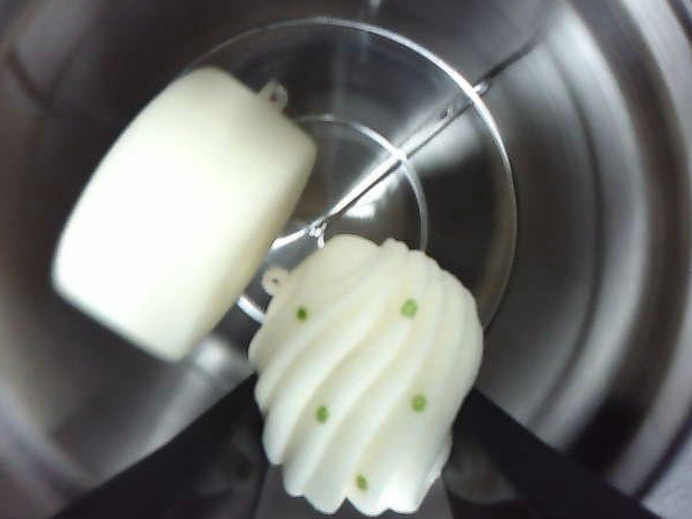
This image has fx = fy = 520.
Camera distance of the surface at (326, 432)?
=> 9.6 cm
what is distance of the ridged bun near (365, 381) to the camera
=> 9.6 cm
Between the surface at (440, 262) and the surface at (606, 407), what's closest to the camera?
=> the surface at (606, 407)
